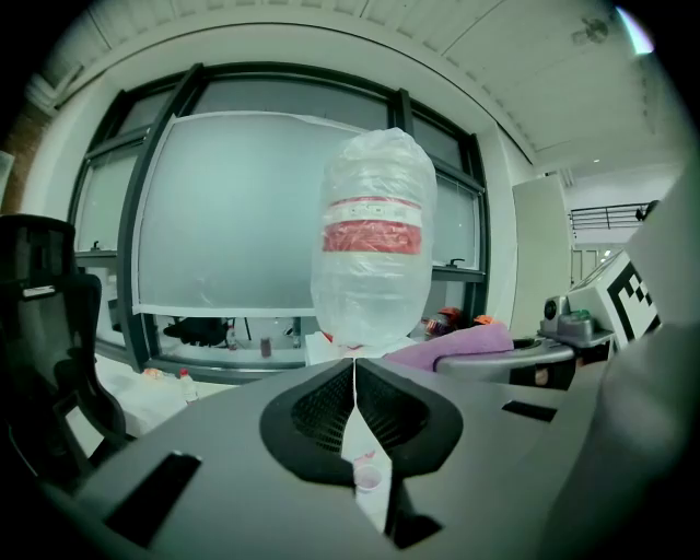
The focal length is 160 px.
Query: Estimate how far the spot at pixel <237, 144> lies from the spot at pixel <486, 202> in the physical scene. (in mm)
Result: 1921 mm.
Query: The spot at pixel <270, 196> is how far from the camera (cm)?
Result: 76.2 cm.
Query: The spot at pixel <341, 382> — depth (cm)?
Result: 8.4 cm.
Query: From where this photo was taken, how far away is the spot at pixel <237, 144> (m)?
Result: 0.663 m.
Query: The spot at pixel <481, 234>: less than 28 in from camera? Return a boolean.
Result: False
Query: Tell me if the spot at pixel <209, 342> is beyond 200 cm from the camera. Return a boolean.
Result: False
